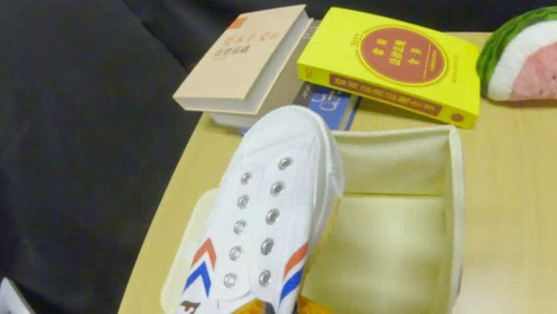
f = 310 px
Looking at this photo, what's the depth of the point at (486, 122)?
a. 38 centimeters
b. 22 centimeters
=> a. 38 centimeters
Looking at this photo, what's the depth of the point at (517, 301)?
a. 10 centimeters
b. 22 centimeters
c. 5 centimeters
=> b. 22 centimeters
Looking at this photo, what's the depth of the point at (159, 247)?
a. 8 centimeters
b. 15 centimeters
c. 26 centimeters
d. 48 centimeters
=> d. 48 centimeters
Looking at this photo, what's the depth of the point at (210, 65)?
a. 28 centimeters
b. 50 centimeters
=> b. 50 centimeters
Looking at this photo, what's the depth of the point at (49, 258)?
a. 103 centimeters
b. 170 centimeters
c. 63 centimeters
=> c. 63 centimeters
Looking at this photo, what's the depth of the point at (536, 109)?
a. 23 centimeters
b. 34 centimeters
=> b. 34 centimeters
